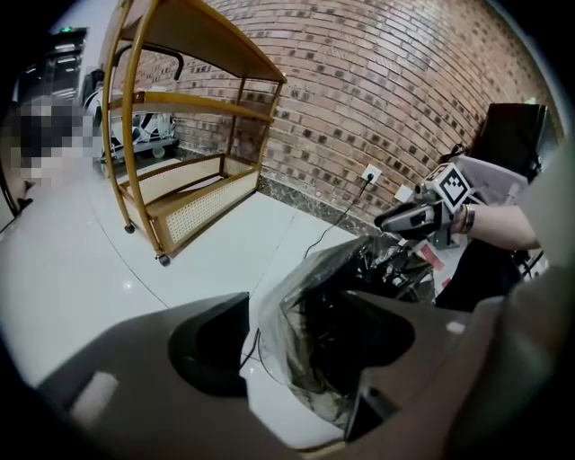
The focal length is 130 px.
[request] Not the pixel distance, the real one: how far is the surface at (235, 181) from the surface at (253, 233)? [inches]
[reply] 9.8 inches
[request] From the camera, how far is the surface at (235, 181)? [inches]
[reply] 22.2 inches
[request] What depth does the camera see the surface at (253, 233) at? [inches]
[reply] 23.7 inches
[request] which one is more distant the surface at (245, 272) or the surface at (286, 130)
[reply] the surface at (286, 130)
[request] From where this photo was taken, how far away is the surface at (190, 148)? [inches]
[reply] 34.0 inches
